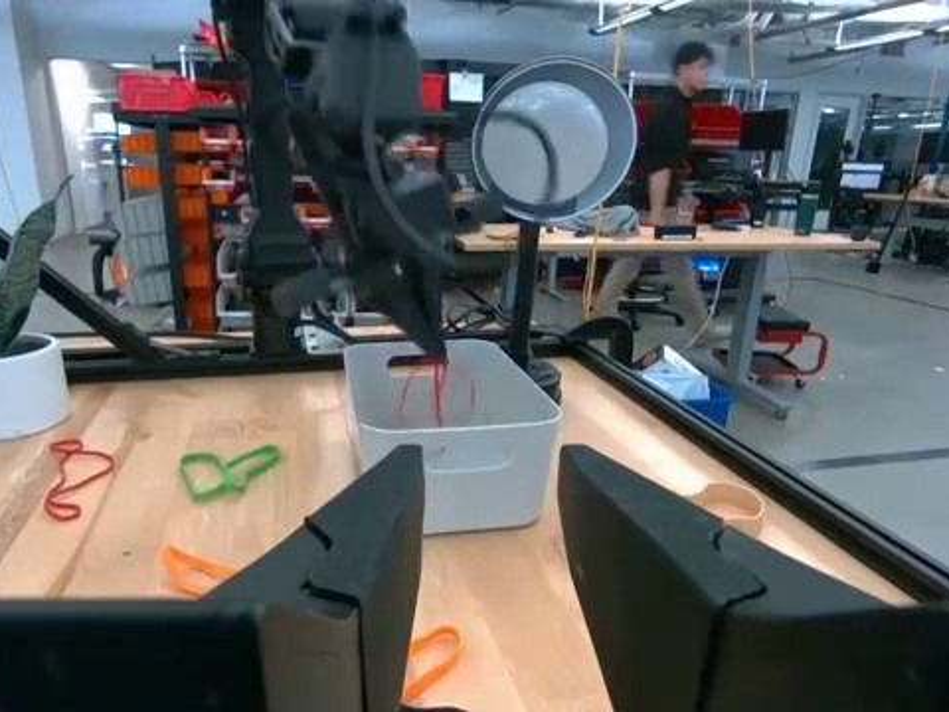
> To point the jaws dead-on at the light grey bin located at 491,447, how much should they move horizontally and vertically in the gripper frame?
3.1 centimetres to the right, 14.3 centimetres down
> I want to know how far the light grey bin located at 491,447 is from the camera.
41.5 centimetres
